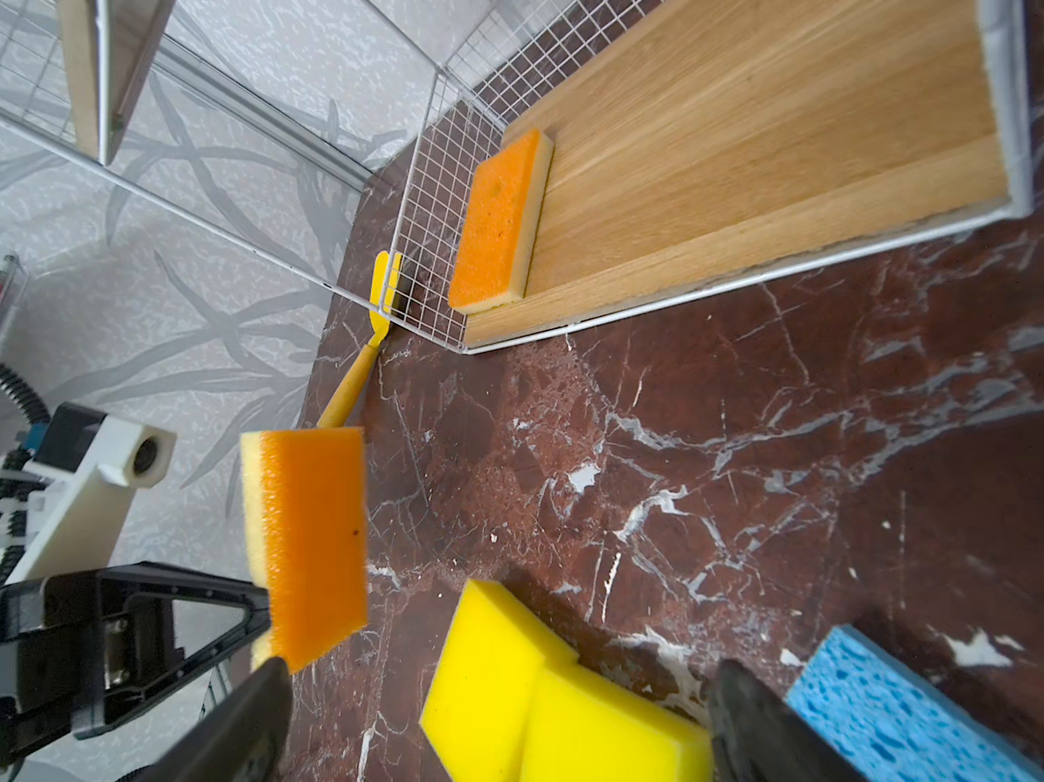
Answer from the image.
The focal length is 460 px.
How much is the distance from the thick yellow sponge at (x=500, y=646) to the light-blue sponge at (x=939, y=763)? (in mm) ~166 mm
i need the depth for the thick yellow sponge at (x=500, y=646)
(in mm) ~239 mm
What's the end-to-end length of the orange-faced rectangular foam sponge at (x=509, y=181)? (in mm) ~123 mm
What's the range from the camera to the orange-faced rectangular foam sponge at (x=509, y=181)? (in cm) ~34 cm
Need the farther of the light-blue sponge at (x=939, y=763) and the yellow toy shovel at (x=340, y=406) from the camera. the yellow toy shovel
